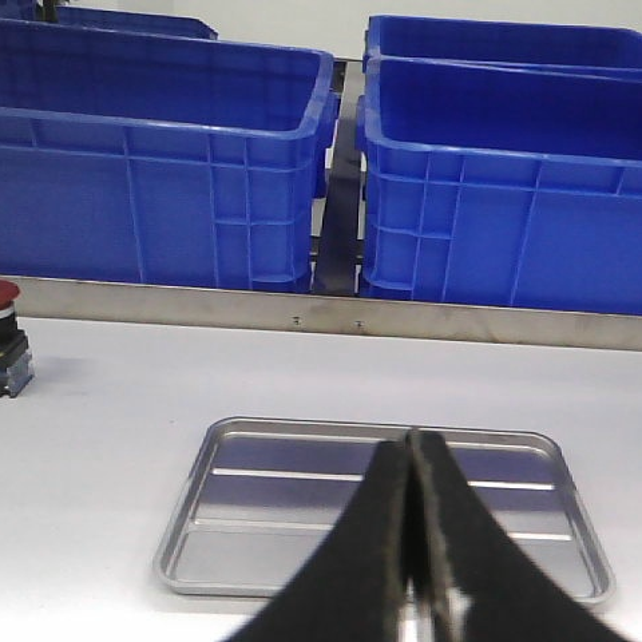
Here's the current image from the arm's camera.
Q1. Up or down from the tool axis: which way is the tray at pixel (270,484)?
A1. Down.

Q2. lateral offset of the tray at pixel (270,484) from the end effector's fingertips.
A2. Left 8.3 cm.

